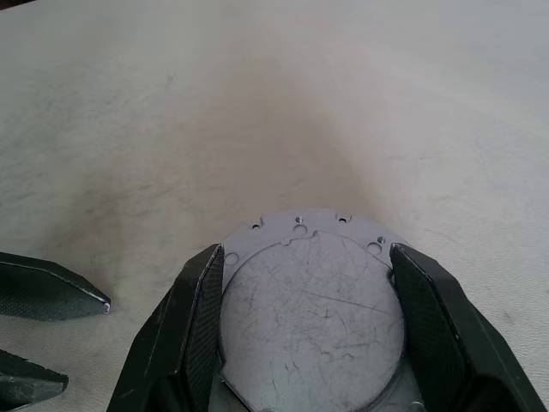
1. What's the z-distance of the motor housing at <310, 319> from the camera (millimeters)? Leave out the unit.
87
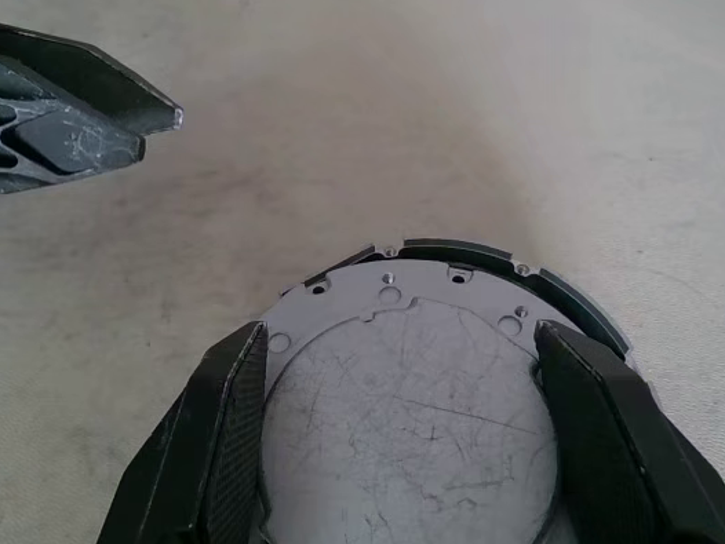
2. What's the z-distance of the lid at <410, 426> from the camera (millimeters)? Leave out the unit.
93
